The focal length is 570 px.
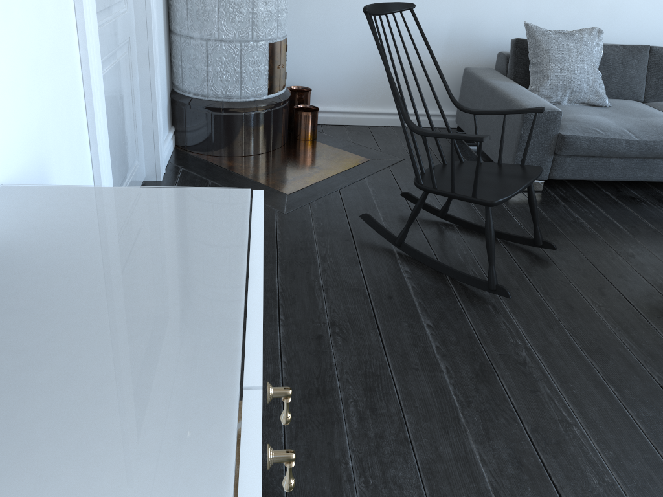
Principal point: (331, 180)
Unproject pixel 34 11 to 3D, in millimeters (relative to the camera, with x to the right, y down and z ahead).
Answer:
(-723, -412, 1388)

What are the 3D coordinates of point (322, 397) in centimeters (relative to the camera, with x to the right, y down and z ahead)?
(-3, 64, 169)

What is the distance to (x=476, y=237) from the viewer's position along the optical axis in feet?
8.78

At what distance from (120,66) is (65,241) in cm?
803

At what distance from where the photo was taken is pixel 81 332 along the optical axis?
9.00m

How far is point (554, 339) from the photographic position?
2.01 metres

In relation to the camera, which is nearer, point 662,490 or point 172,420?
point 662,490

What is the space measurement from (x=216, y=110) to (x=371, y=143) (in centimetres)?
107

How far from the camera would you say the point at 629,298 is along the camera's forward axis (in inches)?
89.9

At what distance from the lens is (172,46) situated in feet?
11.0

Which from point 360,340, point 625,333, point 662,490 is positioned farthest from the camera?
point 625,333

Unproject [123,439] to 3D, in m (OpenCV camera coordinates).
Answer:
(-3.05, 3.79, 8.37)

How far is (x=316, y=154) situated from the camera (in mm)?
3530

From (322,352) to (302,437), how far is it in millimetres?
353

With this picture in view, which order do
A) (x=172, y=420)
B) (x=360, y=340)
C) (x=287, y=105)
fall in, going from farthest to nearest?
(x=172, y=420) → (x=287, y=105) → (x=360, y=340)

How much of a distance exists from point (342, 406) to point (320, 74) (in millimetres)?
2708

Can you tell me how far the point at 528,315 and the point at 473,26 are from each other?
2423 mm

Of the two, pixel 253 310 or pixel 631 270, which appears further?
pixel 631 270

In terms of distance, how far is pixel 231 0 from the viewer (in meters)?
3.08

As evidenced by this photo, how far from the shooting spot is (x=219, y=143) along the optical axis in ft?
11.1

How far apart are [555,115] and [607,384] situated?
1.59m

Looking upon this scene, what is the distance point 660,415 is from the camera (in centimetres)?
171
